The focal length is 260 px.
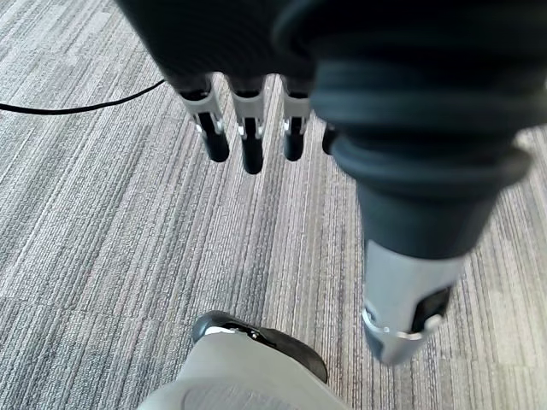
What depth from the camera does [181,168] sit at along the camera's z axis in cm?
46.6

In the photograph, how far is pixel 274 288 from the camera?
0.396 meters

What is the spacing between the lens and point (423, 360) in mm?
380

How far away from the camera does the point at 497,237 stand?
0.474m

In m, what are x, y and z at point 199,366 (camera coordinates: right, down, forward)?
(-0.068, 0.126, 0.212)

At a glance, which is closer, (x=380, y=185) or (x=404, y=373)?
(x=380, y=185)

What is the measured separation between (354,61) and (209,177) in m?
0.443

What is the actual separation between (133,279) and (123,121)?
31.0cm

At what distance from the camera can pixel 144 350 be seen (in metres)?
0.358

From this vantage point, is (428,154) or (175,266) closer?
(428,154)

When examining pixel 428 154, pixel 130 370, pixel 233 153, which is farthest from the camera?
pixel 233 153

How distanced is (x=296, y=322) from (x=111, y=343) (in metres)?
0.261

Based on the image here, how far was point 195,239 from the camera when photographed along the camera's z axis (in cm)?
41.6

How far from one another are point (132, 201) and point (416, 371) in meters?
0.515

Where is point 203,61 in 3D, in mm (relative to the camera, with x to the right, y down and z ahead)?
(-22, -42, 72)

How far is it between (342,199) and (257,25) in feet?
1.418

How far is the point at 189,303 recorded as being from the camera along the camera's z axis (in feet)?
1.245

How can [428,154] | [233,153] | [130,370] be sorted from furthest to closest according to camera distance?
[233,153] > [130,370] > [428,154]

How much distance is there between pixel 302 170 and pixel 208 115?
35.7 cm

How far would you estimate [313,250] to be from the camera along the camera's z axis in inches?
16.74

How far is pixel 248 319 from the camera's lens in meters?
0.376

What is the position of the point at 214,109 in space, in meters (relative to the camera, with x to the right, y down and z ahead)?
(-0.037, -0.056, 0.141)
